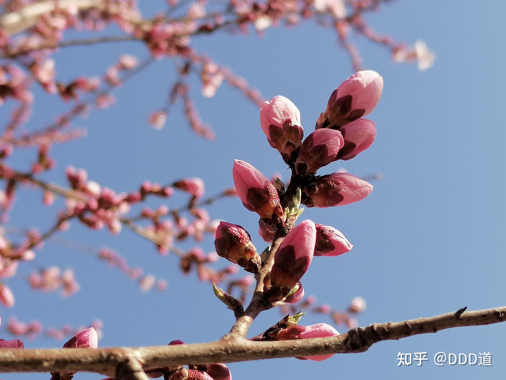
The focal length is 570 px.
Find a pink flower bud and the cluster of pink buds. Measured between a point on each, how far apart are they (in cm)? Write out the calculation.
Pink flower bud: at (335, 190), depth ≈ 12.2 cm
Cluster of pink buds: at (307, 192), depth ≈ 12.4 cm
Gap across the image ≈ 0.6 cm
Depth gap = 12.4 - 12.2 = 0.2 cm
Straight-line distance = √(gap across the image² + depth gap²) = √(0.6² + 0.2²) = 0.6 cm
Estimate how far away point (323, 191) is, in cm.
12.2
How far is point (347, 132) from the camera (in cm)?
12.6
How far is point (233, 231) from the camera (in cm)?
11.6
